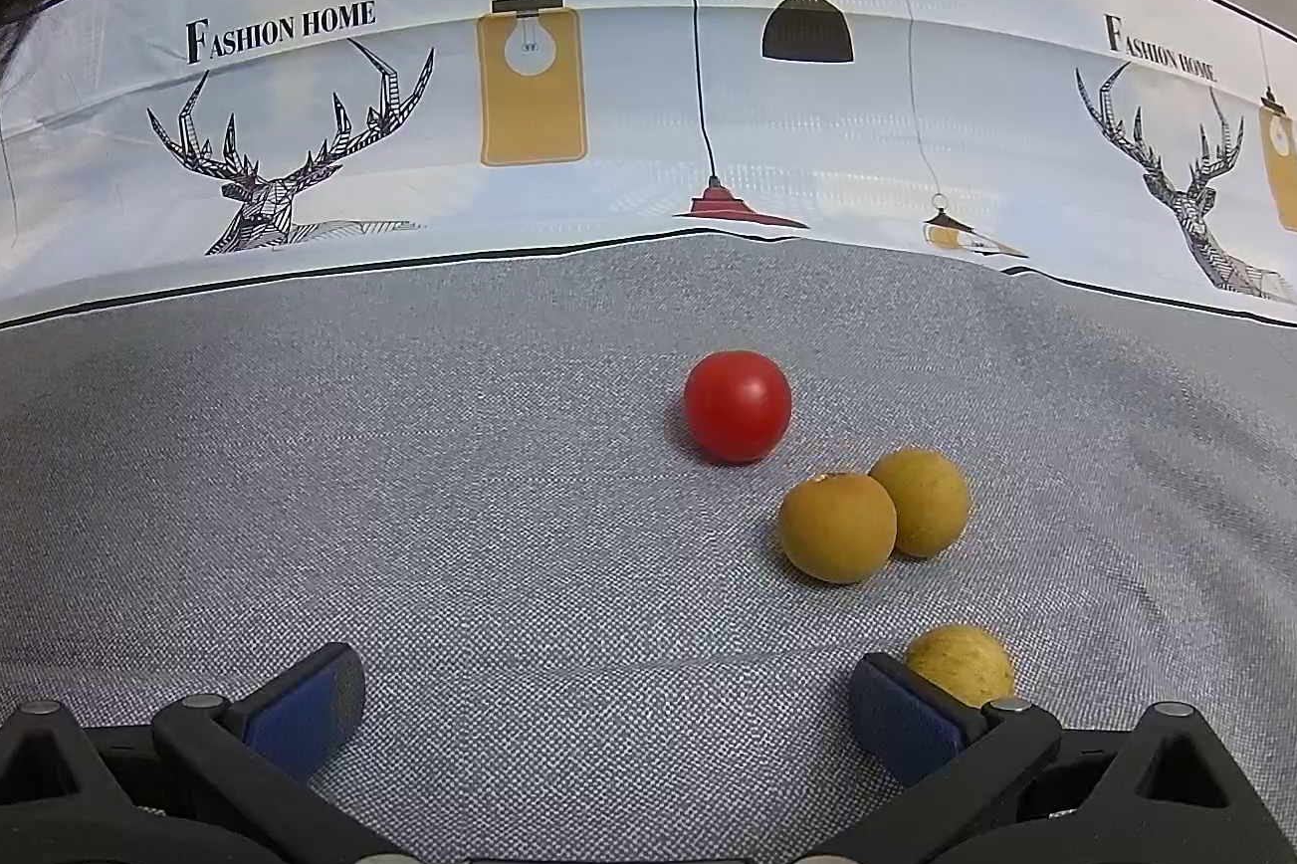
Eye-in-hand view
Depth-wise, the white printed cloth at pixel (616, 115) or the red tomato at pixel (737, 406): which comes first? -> The red tomato
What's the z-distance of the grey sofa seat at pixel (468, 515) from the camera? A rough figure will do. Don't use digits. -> Seven inches
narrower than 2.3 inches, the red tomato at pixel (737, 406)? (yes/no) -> Yes
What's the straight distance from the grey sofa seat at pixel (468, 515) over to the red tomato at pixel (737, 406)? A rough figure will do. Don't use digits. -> Three inches
